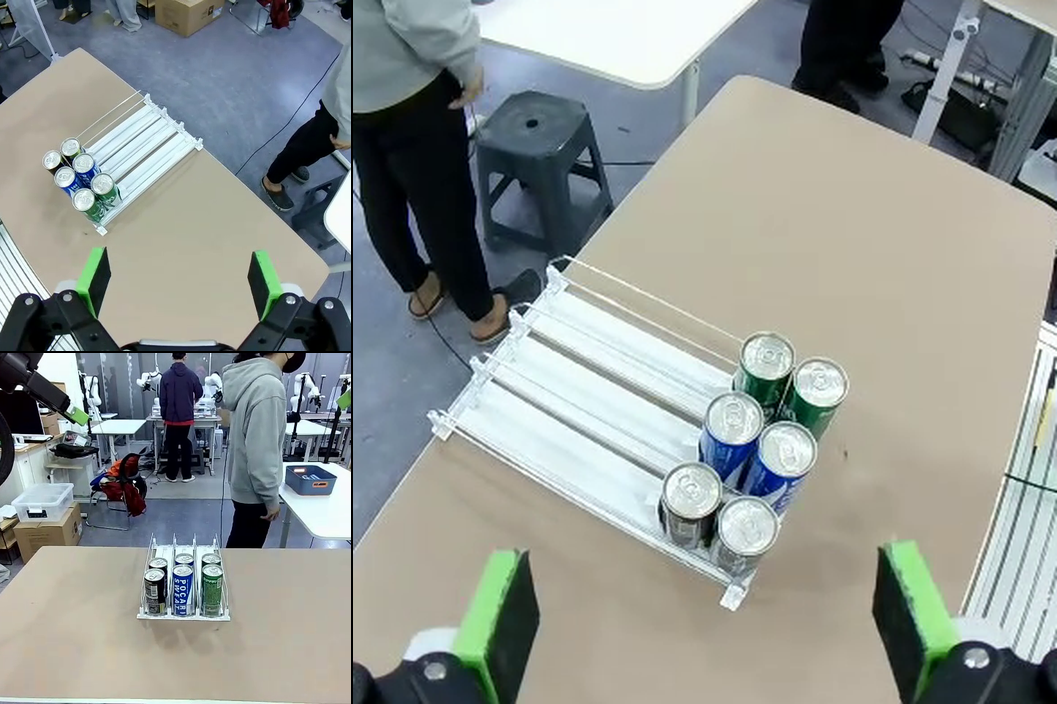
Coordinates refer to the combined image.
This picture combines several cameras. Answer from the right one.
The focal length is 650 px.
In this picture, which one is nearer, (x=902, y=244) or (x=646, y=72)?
(x=902, y=244)

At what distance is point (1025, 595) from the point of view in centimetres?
75.6

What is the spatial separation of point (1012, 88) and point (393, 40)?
100.99 inches

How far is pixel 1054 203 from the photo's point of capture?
1877 mm

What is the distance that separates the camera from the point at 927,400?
2.444ft

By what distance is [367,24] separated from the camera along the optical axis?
83.8 cm

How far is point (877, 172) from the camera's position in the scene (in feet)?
3.08

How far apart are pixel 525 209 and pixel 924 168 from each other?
4.616ft

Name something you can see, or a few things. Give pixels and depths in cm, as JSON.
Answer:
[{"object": "stool", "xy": [539, 136], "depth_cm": 161.4}]

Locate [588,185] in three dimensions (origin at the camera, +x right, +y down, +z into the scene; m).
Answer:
(-0.389, -0.556, 2.084)

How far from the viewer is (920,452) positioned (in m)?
0.71

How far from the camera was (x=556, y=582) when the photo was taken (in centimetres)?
60.9

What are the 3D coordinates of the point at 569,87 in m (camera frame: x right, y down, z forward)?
(-0.543, -1.058, 2.391)

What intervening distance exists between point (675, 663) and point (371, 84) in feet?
3.32

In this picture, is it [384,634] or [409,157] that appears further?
[409,157]

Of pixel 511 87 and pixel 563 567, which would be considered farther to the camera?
pixel 511 87

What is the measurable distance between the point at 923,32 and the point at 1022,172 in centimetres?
135.2

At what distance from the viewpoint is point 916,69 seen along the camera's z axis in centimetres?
264.3
